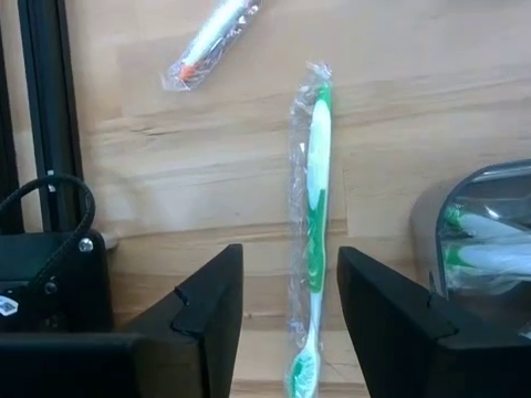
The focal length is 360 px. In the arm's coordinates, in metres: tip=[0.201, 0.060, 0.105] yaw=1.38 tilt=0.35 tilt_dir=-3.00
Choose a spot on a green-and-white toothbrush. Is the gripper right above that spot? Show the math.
Green-and-white toothbrush: at (304, 369)
Spot straight below the gripper: (293, 230)
Gap right in the image: about 0.006 m
Gap up in the image: about -0.085 m
Image right, in the arm's axes = (cos(yaw), sin(yaw)) = (cos(1.38), sin(1.38)) = (0.190, 0.982)
Image up, in the arm's axes = (-sin(yaw), cos(yaw)) = (-0.982, 0.190)
Move = gap right * image right + gap up * image up = 0.006 * (0.190, 0.982) + (-0.085) * (-0.982, 0.190) = (0.085, -0.010) m
Goal = tip + move = (0.201, 0.060) + (0.085, -0.010) = (0.286, 0.050) m
Distance to move = sqrt(0.085^2 + (-0.010)^2) = 0.086 m
Lined up (within 0.02 m)? 0.086 >= 0.02, so no
